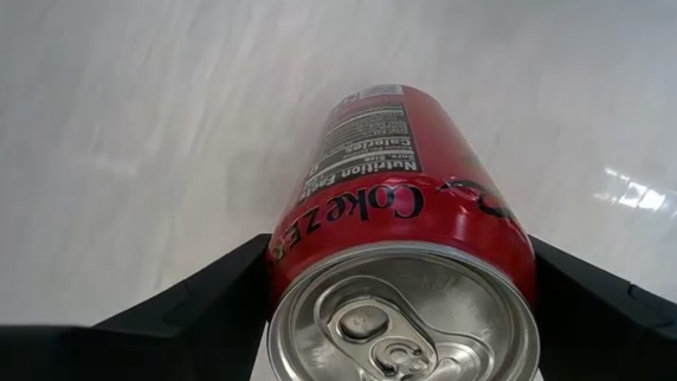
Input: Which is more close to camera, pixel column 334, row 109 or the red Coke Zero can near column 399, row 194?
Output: red Coke Zero can near column 399, row 194
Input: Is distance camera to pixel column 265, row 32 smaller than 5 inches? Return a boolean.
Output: false
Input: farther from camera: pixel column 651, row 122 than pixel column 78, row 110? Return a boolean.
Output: true
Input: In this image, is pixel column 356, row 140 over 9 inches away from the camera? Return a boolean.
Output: false
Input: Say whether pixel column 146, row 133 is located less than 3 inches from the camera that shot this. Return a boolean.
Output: false
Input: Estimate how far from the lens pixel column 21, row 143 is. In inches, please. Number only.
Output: 6.9
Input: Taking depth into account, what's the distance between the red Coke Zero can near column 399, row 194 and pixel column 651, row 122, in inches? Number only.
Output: 7.9
